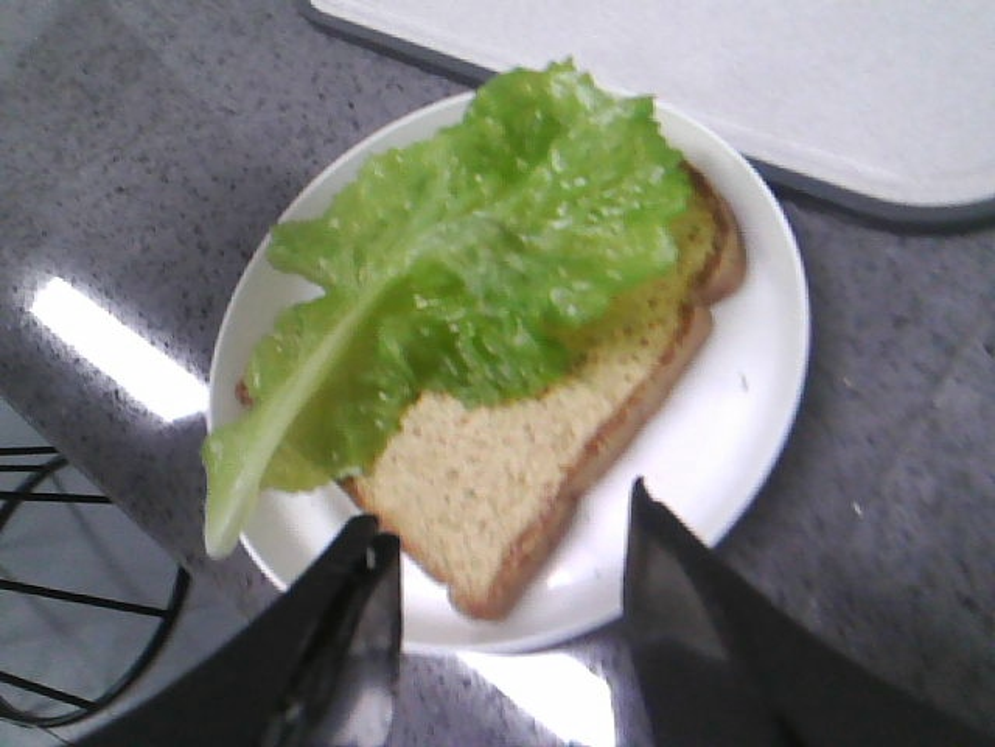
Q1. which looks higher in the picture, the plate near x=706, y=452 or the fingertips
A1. the plate near x=706, y=452

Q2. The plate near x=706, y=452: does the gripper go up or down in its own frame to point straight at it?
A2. down

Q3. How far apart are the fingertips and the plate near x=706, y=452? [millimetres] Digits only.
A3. 102

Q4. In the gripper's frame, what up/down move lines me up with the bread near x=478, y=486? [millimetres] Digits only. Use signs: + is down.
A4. 34

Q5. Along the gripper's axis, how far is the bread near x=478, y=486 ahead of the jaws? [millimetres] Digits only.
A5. 82

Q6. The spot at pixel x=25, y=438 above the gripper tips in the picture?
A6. yes

